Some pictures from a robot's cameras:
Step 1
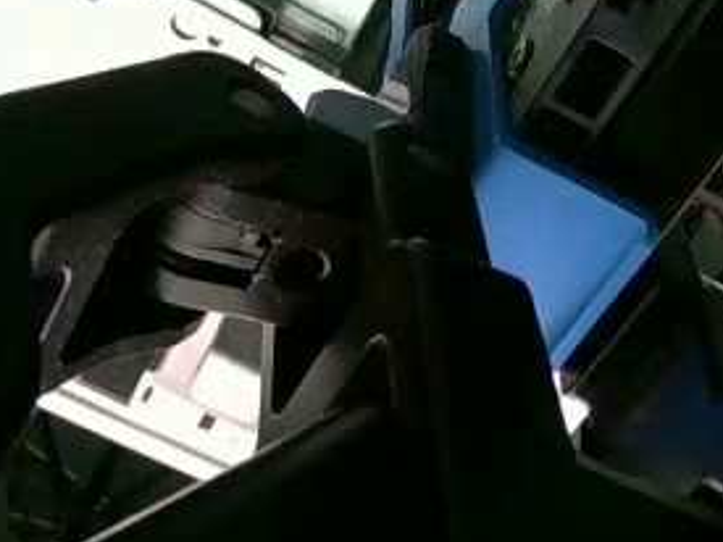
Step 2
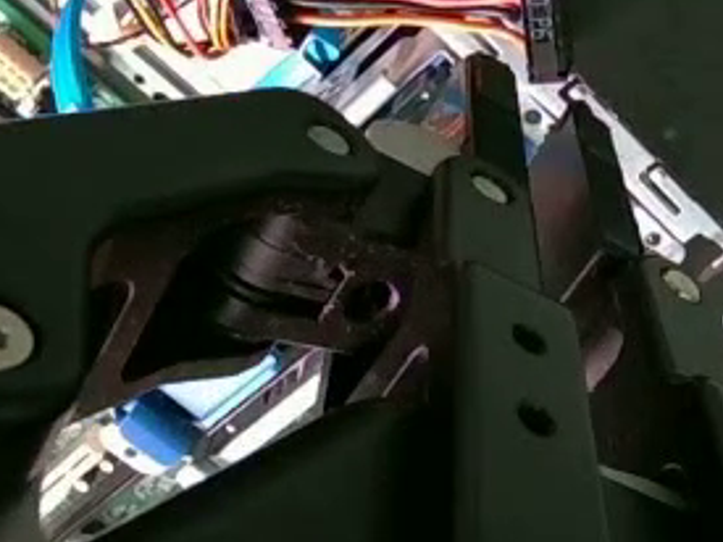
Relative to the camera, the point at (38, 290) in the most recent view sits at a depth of 77 mm.
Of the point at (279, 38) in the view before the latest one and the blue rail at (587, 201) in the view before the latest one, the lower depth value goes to the blue rail at (587, 201) in the view before the latest one.
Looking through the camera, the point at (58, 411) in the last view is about 72 mm away.
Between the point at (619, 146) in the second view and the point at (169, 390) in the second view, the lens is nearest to the point at (619, 146) in the second view.
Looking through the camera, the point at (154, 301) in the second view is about 100 mm away.
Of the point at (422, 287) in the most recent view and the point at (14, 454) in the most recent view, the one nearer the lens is the point at (14, 454) in the most recent view.
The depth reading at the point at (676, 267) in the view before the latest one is 134 mm.
